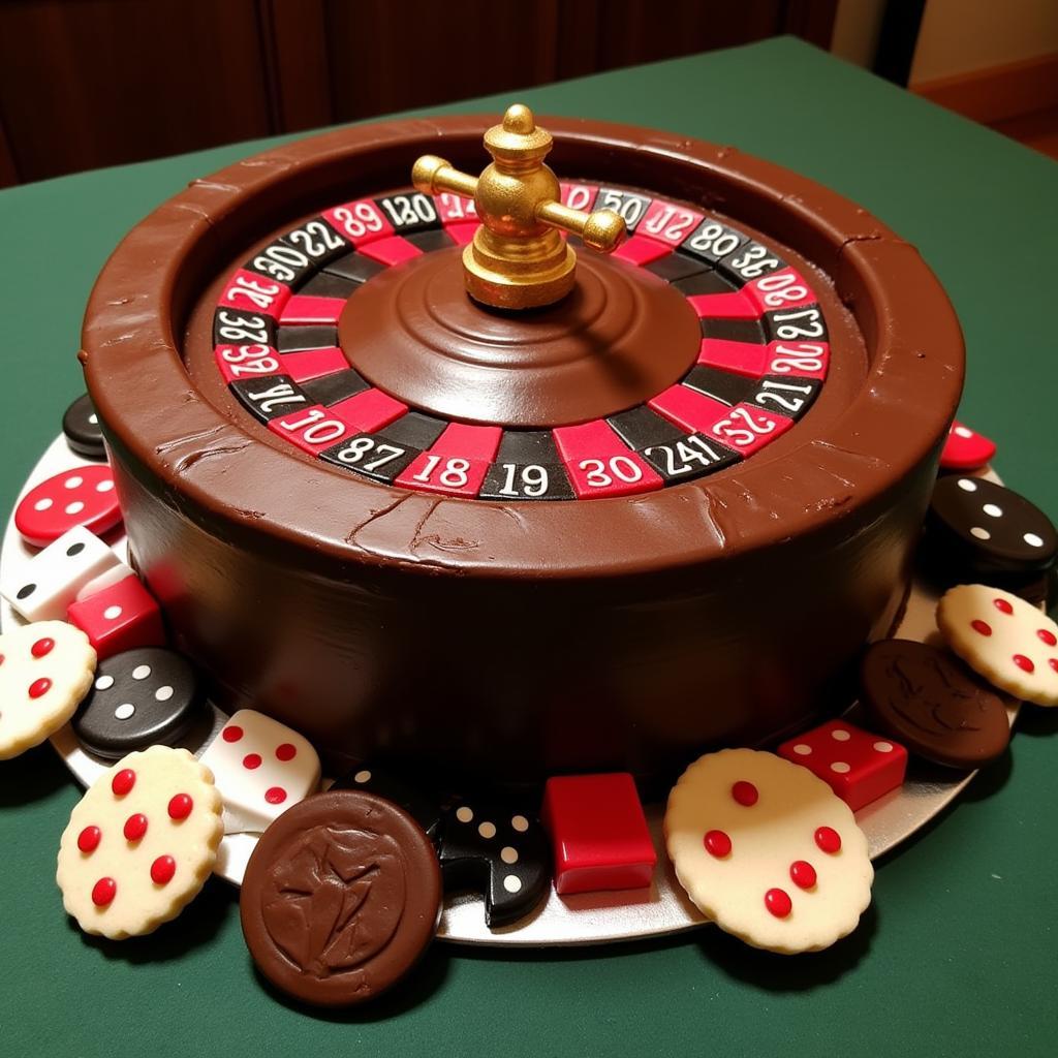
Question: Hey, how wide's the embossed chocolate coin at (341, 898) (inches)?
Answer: 2.1in

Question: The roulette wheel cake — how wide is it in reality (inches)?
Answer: 9.7in

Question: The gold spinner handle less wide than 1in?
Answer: No

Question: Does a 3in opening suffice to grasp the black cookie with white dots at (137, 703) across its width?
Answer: Yes

